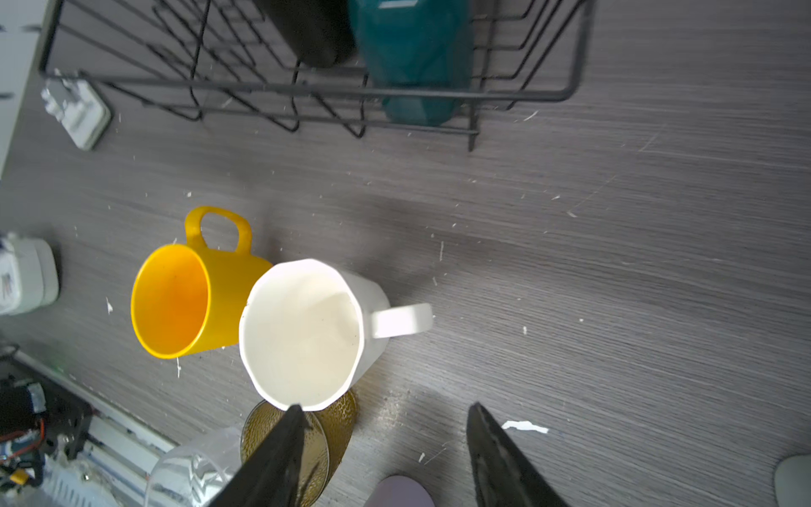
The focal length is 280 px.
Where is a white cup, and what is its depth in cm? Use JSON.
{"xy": [308, 314], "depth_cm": 23.1}
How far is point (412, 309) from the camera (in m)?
0.16
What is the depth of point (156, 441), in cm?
32.9
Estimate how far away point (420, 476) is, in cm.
24.7
